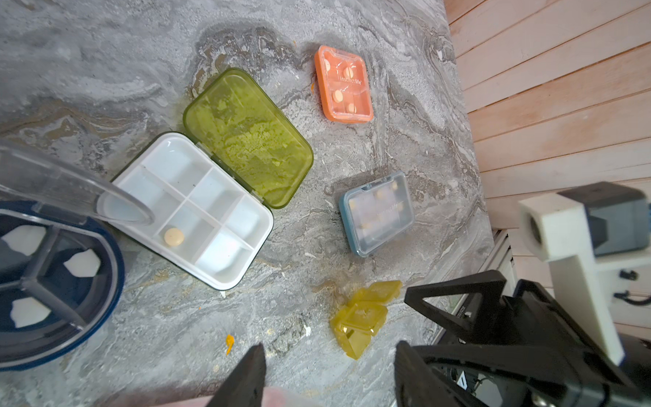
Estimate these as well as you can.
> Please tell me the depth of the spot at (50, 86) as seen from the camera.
Approximately 5.6 inches.
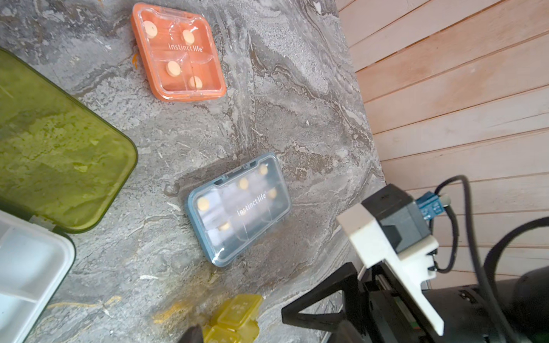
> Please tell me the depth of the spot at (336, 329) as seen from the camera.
Approximately 9.3 inches.
